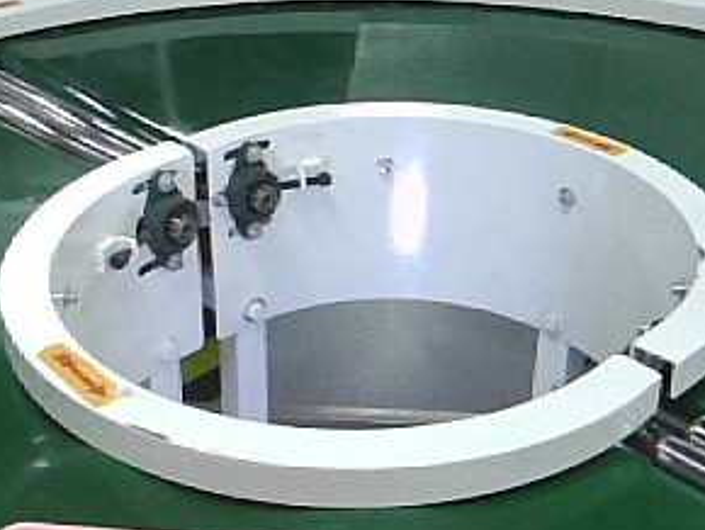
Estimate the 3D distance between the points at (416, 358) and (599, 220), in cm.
121.4
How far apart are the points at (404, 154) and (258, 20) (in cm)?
53.1
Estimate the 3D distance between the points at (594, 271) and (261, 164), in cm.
36.1
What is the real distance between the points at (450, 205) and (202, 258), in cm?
27.8
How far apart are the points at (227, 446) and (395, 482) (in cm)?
11.2
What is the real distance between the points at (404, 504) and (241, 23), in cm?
110.7
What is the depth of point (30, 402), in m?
0.88
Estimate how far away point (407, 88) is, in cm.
146.7
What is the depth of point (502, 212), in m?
1.29
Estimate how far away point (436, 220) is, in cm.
132.4
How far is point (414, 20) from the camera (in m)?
1.71
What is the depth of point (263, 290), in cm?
132.0
